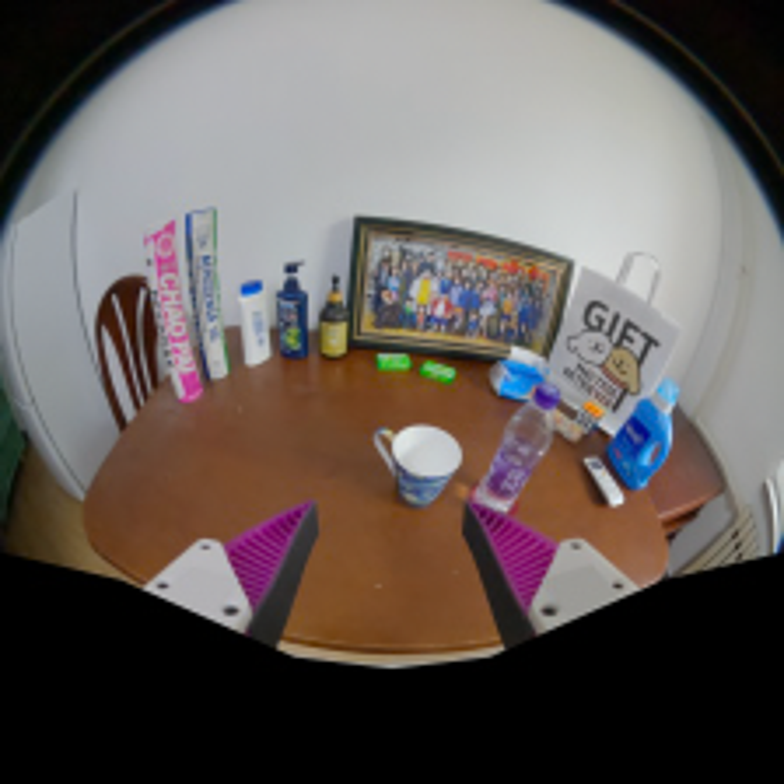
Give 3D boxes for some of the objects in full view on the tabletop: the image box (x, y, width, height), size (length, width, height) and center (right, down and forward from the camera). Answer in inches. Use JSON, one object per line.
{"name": "blue and white cup", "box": [374, 424, 88, 84], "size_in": [6.2, 4.0, 4.3], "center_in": [0.6, 4.1, 17.6]}

